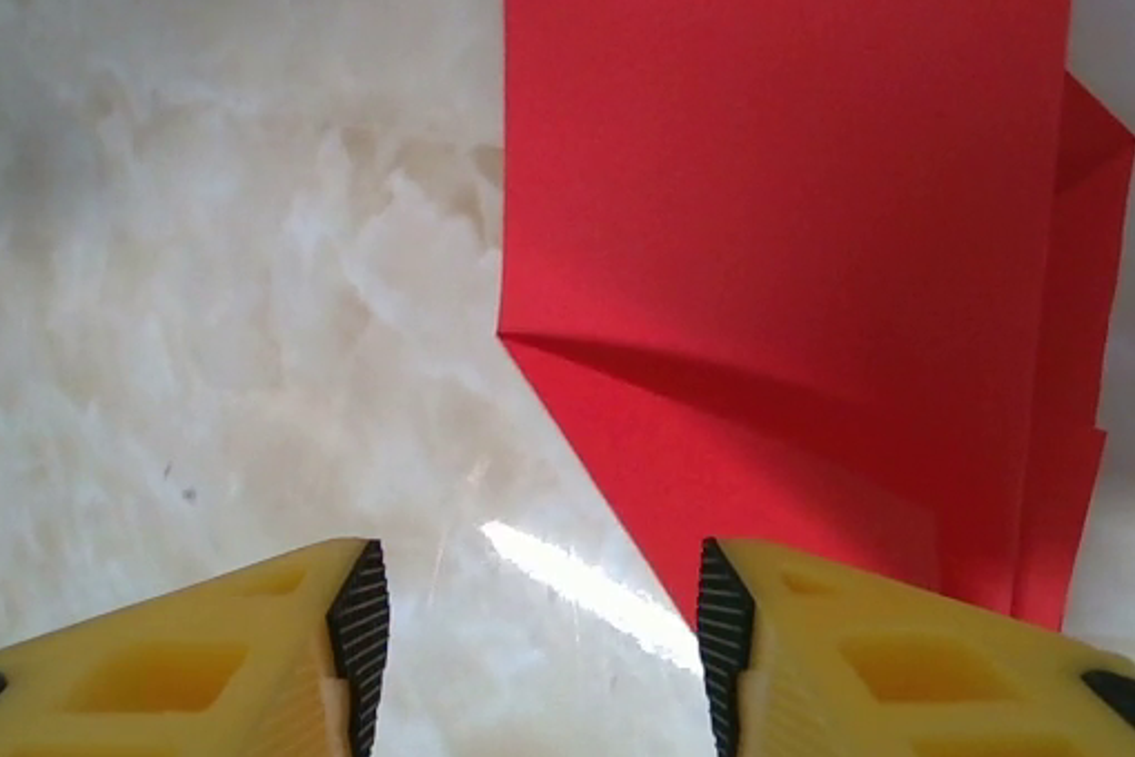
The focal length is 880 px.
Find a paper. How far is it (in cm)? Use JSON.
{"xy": [786, 132], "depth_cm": 14.0}
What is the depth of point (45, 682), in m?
0.063
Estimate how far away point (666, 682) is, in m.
0.157
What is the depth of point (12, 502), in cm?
26.2
